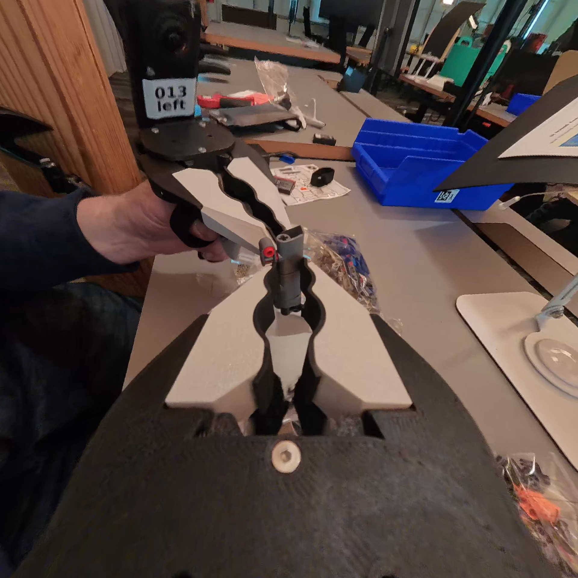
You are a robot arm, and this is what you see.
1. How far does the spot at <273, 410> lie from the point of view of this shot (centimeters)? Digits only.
22.6
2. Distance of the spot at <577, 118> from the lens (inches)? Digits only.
12.1
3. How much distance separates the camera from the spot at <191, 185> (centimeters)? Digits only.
16.8
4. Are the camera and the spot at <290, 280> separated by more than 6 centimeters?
Yep
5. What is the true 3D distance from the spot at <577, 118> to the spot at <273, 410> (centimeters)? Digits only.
50.8
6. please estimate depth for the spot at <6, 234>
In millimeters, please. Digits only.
241
